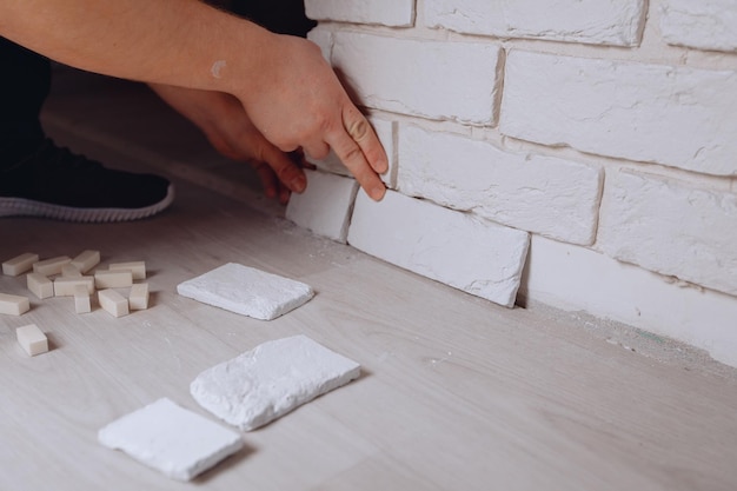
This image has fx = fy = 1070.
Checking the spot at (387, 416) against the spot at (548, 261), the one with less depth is the spot at (387, 416).
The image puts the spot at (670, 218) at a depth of 879 mm.
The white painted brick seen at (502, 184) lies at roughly 972 mm from the camera.
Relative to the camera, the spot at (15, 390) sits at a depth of 850 mm.
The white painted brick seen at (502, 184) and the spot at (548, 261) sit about 82 mm from each other.
